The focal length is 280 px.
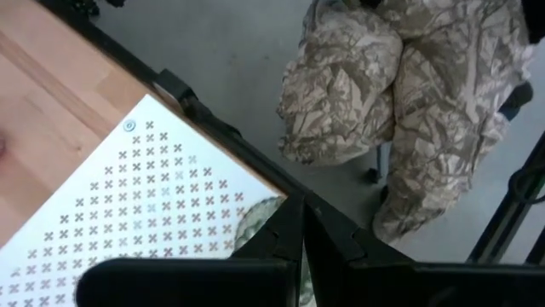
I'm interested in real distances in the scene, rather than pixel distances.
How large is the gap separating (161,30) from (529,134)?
1.874 m

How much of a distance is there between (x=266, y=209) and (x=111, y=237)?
0.124 metres

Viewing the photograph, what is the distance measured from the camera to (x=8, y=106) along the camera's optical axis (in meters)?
0.414

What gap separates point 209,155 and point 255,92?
3.860 ft

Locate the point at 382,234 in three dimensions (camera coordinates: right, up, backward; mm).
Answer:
(407, -292, -1038)

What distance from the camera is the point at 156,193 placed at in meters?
0.222

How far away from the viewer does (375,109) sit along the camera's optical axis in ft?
2.090

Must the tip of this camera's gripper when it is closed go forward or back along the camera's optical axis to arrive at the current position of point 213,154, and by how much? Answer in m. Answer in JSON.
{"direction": "forward", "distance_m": 0.119}

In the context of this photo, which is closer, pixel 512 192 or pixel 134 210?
pixel 134 210

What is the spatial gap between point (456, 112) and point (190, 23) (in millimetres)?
1361

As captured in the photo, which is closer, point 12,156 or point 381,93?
point 12,156

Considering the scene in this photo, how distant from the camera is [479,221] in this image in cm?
116.5

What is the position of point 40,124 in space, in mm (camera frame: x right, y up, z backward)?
(-349, 47, -405)

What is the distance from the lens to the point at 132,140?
9.20 inches

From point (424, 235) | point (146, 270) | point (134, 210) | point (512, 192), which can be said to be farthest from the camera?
point (424, 235)

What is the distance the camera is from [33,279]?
208mm

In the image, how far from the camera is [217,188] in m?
0.222

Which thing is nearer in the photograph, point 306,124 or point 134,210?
point 134,210

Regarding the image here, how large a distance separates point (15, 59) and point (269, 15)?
125.2 centimetres

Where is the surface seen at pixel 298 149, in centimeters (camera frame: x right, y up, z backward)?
(5.6, 1.7, -66.1)

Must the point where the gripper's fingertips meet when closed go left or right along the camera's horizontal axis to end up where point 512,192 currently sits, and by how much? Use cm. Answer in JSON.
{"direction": "right", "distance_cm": 30.3}

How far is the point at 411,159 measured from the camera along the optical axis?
680 millimetres

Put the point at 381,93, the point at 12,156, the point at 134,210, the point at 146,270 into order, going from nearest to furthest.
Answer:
the point at 146,270, the point at 134,210, the point at 12,156, the point at 381,93

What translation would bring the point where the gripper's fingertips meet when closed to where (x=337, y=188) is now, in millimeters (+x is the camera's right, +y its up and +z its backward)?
(273, -127, -1141)

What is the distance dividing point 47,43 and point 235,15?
1.186 metres

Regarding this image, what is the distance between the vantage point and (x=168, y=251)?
0.694ft

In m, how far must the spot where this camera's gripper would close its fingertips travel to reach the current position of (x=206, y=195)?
0.130
